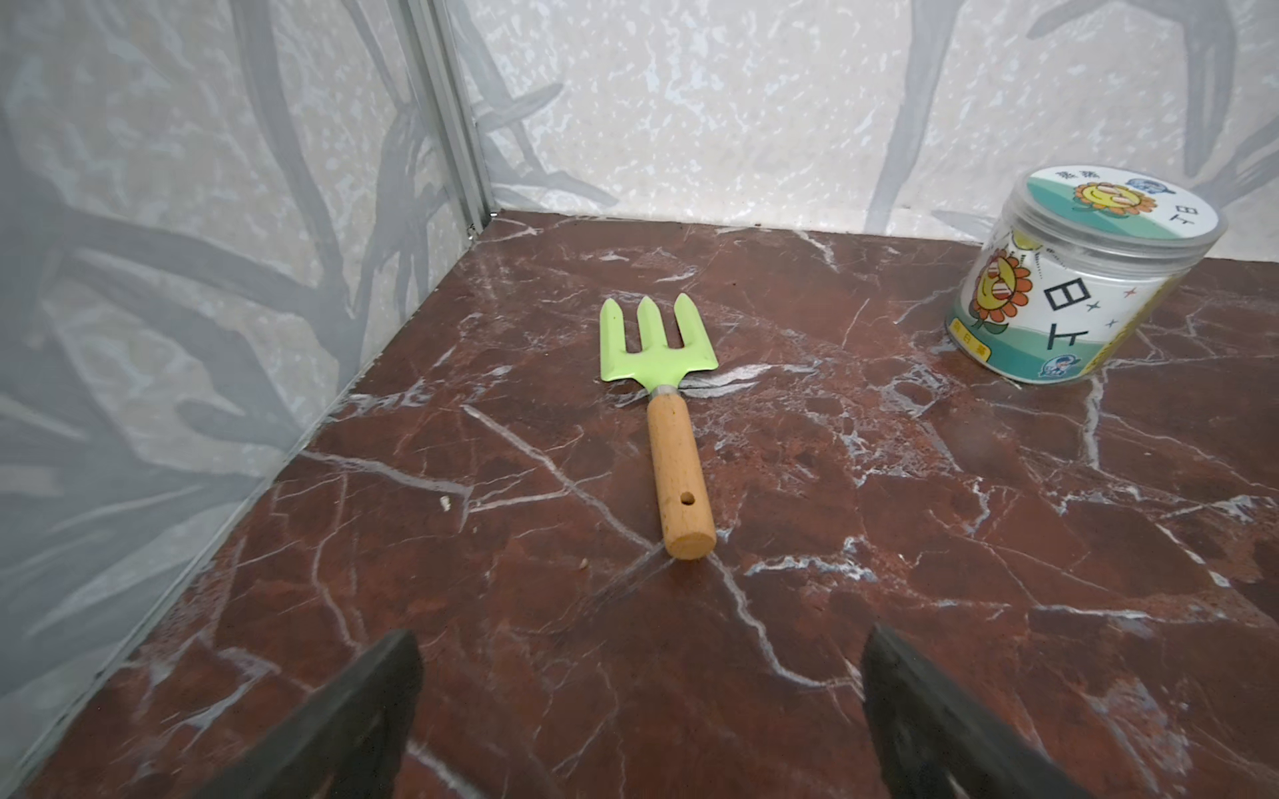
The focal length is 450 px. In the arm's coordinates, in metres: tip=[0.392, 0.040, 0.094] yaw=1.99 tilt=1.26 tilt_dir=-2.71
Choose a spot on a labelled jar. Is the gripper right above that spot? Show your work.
Labelled jar: at (1099, 237)
Spot straight below the gripper: (647, 742)
Gap right in the picture ≈ 0.216 m
Gap up in the picture ≈ 0.162 m
Picture right, in the arm's axes = (cos(yaw), sin(yaw)) = (cos(1.99), sin(1.99)) = (-0.407, 0.913)
Picture up, in the arm's axes = (-sin(yaw), cos(yaw)) = (-0.913, -0.407)
Move = gap right · picture right + gap up · picture up = 0.216 · (-0.407, 0.913) + 0.162 · (-0.913, -0.407) = (-0.236, 0.131) m
Goal = tip + move = (0.392, 0.040) + (-0.236, 0.131) = (0.156, 0.171) m
Distance to move = √((-0.236)² + 0.131²) = 0.270 m
Lined up (within 0.02 m)? 0.270 ≥ 0.02, so no
